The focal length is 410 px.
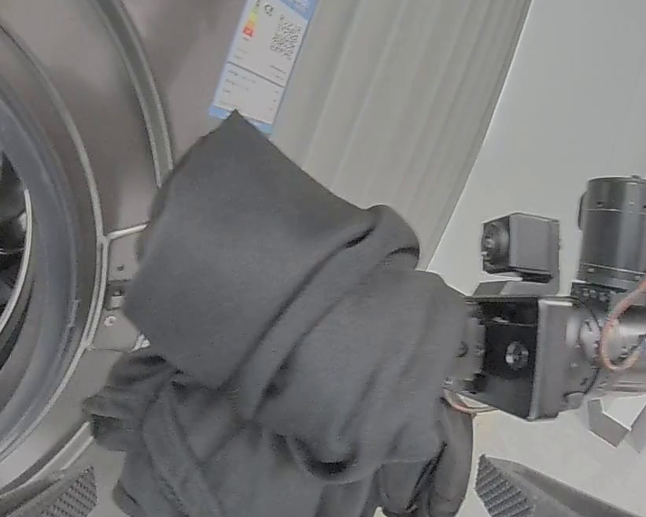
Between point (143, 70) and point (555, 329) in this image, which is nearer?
point (555, 329)

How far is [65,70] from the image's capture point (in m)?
0.172

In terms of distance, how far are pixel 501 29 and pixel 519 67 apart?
0.380 m

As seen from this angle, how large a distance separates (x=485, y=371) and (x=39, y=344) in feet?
0.857

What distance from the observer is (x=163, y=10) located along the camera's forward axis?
7.55 inches

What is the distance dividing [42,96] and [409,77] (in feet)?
4.348

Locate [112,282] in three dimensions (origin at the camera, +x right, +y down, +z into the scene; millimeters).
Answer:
(-143, 17, 256)

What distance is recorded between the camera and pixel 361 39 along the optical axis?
39.90 inches

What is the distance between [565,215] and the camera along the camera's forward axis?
209.6 cm

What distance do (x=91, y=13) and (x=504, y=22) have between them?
7.167ft

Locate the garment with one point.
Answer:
(279, 352)

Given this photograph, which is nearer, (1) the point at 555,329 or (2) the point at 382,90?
(1) the point at 555,329

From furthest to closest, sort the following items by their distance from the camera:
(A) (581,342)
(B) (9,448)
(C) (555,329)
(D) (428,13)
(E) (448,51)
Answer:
(E) (448,51) → (D) (428,13) → (B) (9,448) → (A) (581,342) → (C) (555,329)

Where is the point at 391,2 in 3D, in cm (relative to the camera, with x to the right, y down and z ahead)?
(20.5, -71.5, 103.7)

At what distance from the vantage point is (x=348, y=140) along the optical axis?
1.198 metres

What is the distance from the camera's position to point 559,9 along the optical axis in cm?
192.3

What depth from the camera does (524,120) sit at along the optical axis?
2149mm

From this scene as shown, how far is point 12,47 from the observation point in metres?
0.146
